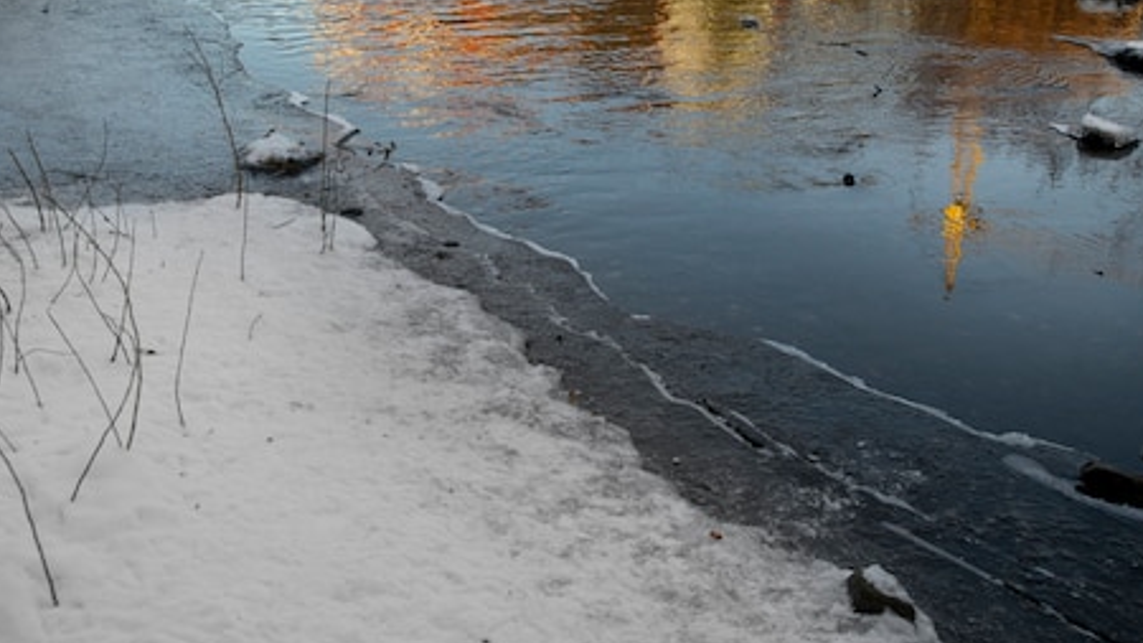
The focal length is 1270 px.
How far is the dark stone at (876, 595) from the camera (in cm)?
306.1
